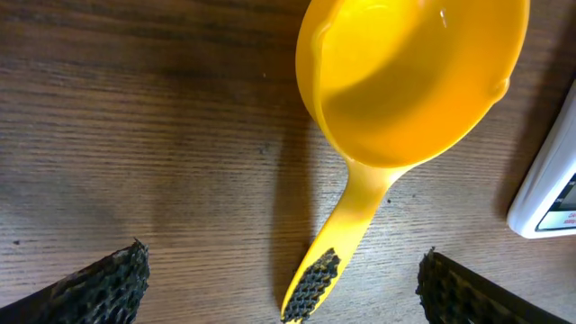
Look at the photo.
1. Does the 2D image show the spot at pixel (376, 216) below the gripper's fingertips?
No.
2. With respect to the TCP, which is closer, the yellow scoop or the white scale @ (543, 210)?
The yellow scoop.
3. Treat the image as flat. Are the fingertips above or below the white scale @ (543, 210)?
Below.
